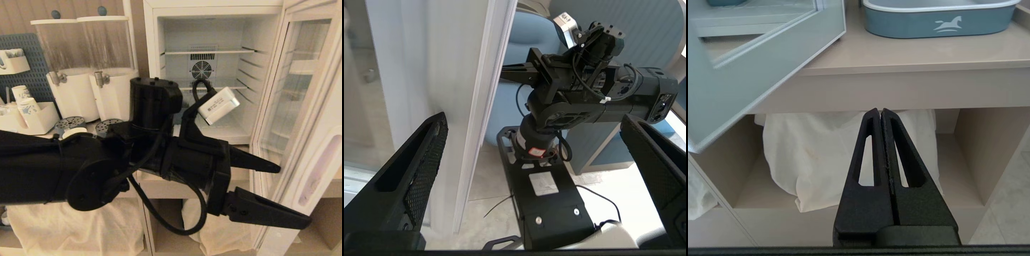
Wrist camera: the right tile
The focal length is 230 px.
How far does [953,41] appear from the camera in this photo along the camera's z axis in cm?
46.6

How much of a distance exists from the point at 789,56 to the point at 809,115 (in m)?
0.303

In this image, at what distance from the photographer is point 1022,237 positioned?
3.345 ft

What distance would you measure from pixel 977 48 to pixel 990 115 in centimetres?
30.6

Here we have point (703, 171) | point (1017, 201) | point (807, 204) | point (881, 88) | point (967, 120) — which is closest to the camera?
point (881, 88)

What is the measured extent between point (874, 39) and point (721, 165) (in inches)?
23.11

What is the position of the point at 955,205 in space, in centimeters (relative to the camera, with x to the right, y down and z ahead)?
(30.6, 24.6, 72.5)

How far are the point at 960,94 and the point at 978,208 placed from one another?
18.04 inches

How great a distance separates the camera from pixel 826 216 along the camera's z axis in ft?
2.527

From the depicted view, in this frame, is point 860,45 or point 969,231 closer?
point 860,45

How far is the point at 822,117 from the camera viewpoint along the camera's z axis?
0.626 meters

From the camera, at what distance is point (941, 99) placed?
454mm

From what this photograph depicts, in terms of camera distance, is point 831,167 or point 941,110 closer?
point 831,167

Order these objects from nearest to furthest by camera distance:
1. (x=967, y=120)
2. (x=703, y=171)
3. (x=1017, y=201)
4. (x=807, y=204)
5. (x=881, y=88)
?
(x=881, y=88) → (x=703, y=171) → (x=807, y=204) → (x=967, y=120) → (x=1017, y=201)

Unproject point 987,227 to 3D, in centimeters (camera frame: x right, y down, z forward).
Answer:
(59.4, 46.0, 105.7)

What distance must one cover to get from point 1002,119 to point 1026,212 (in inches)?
30.59

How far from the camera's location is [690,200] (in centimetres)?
76.5

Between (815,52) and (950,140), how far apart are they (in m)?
0.701

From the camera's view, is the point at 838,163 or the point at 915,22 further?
the point at 838,163

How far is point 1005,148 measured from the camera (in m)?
0.594

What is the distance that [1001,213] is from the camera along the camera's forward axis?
3.600 ft

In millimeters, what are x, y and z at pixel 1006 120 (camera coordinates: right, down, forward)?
(379, -19, 590)

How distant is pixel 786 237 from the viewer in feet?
2.896
